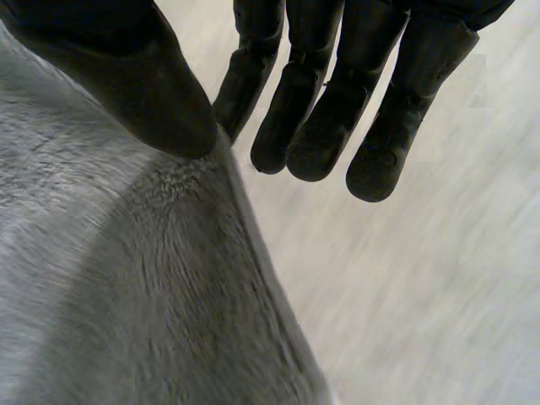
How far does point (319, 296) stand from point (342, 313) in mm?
43

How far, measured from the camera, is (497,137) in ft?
1.691

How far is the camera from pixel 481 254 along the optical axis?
1.635 ft

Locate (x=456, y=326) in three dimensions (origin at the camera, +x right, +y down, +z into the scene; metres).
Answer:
(0.283, 0.188, 0.491)

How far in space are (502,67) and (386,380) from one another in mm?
524

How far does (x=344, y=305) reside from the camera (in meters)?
0.519

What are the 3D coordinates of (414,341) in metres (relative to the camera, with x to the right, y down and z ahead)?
(0.222, 0.213, 0.497)

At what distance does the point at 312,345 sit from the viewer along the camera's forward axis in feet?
1.702

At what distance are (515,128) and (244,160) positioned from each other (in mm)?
433

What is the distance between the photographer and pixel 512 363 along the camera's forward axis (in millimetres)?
474

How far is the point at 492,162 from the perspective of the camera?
1.680ft

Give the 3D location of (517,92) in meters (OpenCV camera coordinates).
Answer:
(0.395, -0.170, 0.519)

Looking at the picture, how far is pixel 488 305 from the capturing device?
1.600 feet

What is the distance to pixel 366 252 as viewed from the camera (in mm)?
524

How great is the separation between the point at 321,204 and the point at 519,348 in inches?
13.82

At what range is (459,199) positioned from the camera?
51.3cm

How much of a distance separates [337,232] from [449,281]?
182 mm

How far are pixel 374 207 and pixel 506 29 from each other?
1.172 ft
